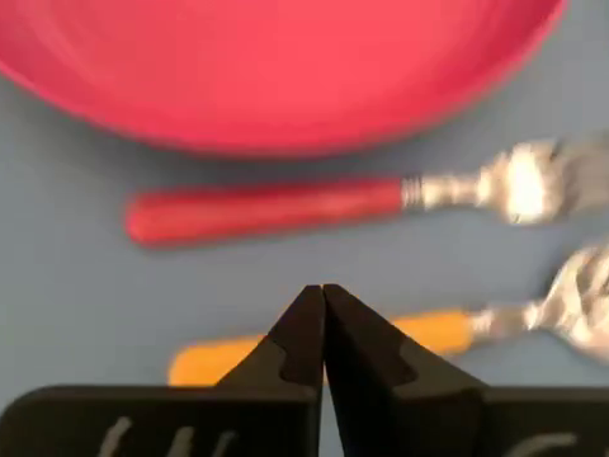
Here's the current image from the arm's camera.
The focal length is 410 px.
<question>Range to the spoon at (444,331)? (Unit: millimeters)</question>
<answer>127 millimeters</answer>
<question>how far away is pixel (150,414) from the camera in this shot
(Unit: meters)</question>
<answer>0.034 meters</answer>
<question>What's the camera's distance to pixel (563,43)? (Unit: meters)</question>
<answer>0.172 meters</answer>
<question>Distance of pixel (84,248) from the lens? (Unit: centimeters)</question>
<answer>13.1 centimeters</answer>
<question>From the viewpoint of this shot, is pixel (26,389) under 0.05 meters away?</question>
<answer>No</answer>
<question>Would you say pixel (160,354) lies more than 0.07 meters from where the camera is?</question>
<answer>Yes</answer>
